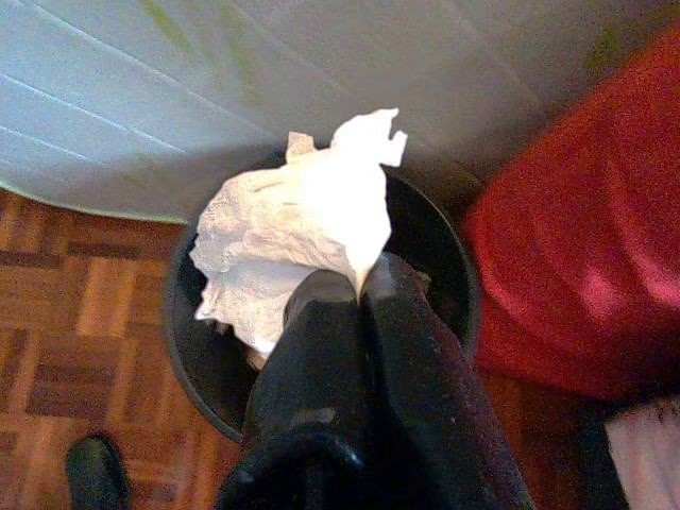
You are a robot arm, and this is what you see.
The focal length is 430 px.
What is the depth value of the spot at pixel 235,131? approximately 0.421 meters
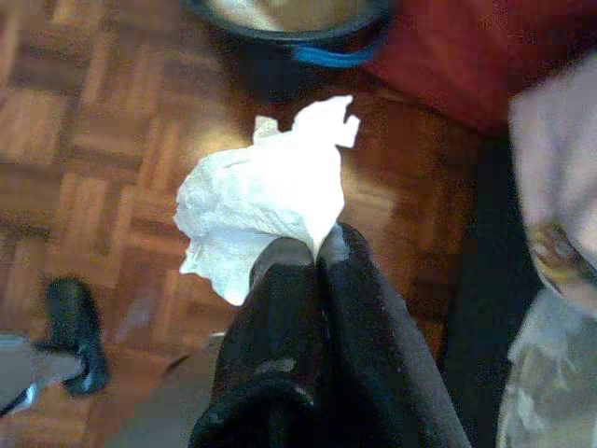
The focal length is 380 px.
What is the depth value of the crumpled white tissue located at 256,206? approximately 0.090 meters
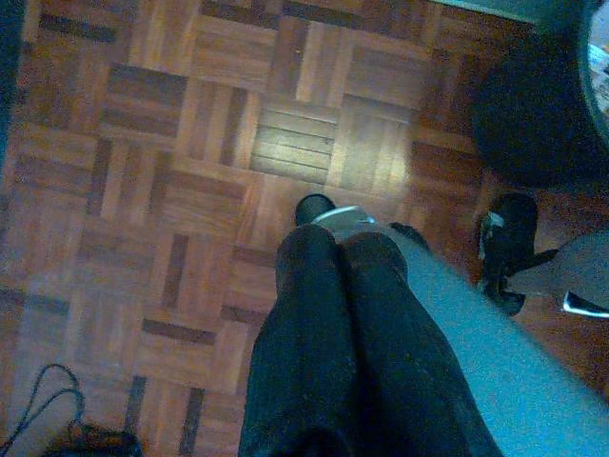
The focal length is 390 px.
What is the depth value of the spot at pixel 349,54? approximately 0.605 meters
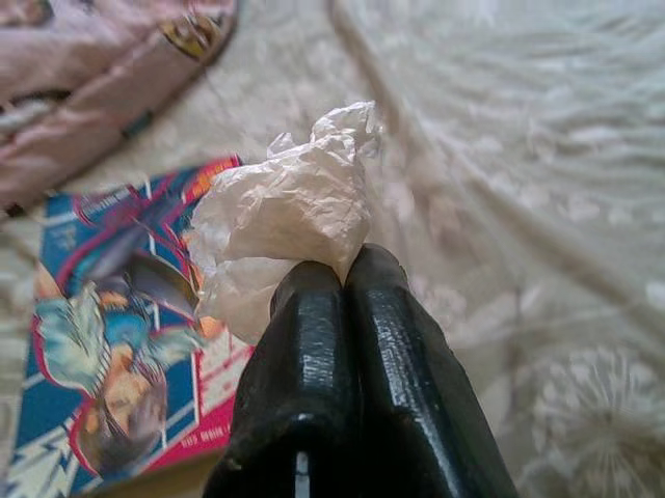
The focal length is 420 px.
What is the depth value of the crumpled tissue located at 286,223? approximately 0.094 meters
